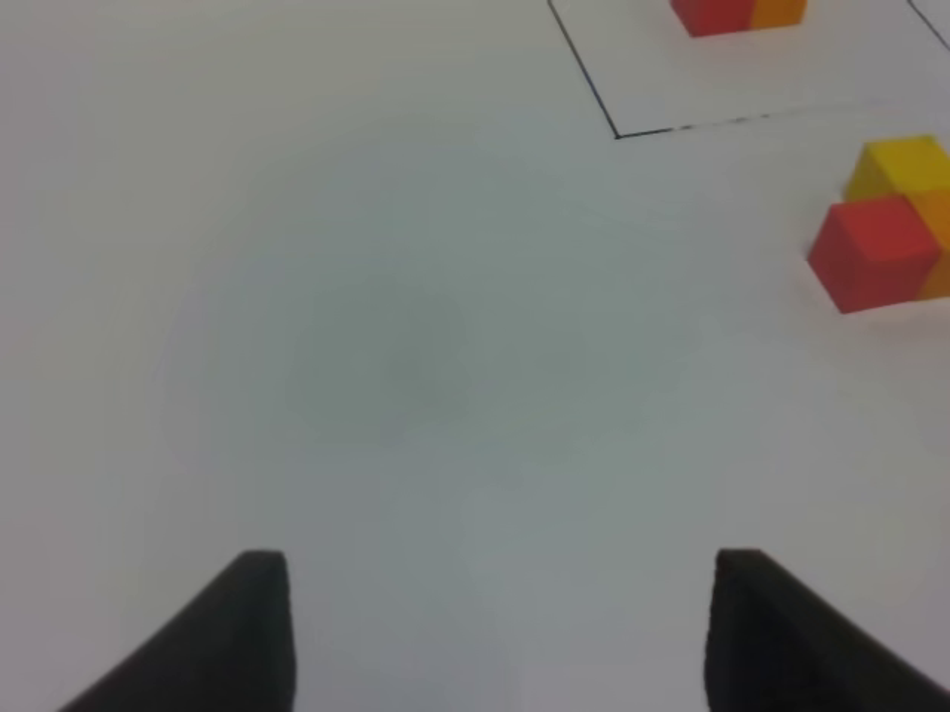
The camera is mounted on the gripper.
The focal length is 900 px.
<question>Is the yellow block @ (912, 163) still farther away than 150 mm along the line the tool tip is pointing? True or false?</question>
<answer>true</answer>
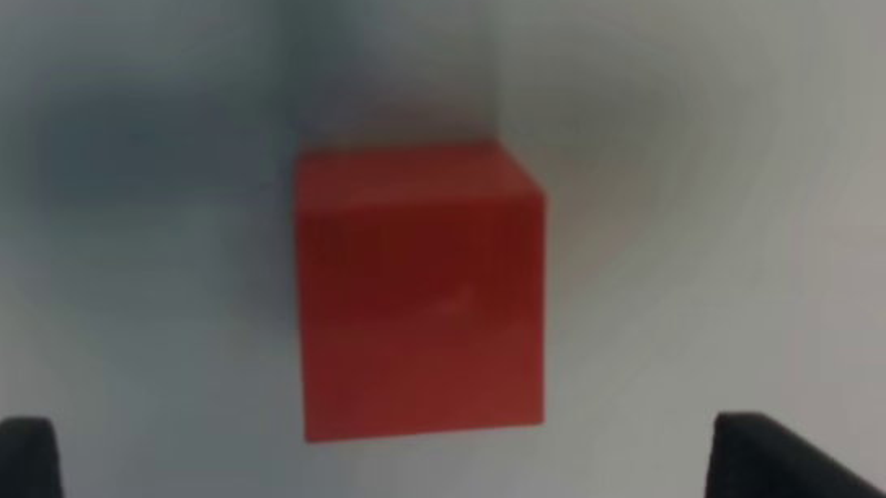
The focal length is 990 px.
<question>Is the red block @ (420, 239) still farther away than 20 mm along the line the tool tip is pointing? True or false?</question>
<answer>true</answer>
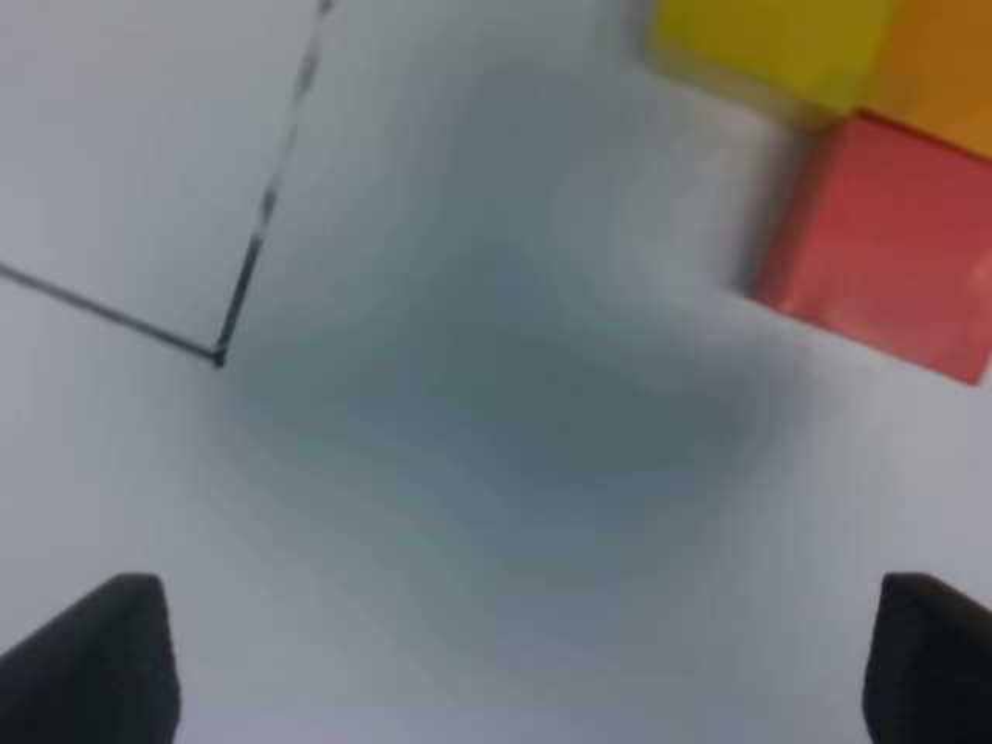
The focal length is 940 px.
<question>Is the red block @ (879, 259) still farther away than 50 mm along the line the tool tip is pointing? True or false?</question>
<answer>true</answer>
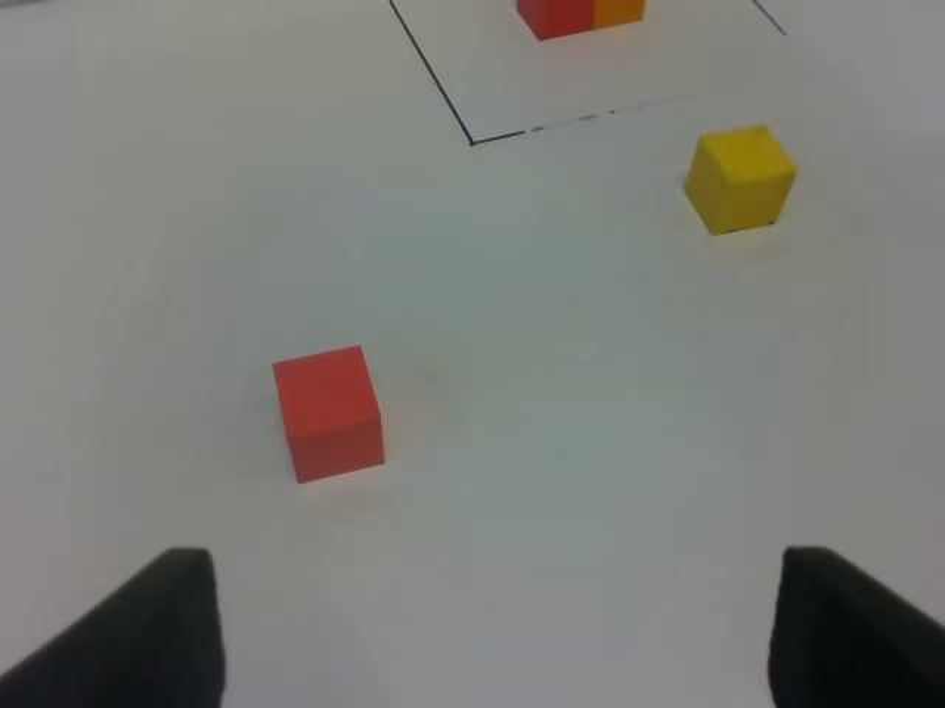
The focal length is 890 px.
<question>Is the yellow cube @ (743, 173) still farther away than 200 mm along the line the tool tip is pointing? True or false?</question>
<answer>true</answer>
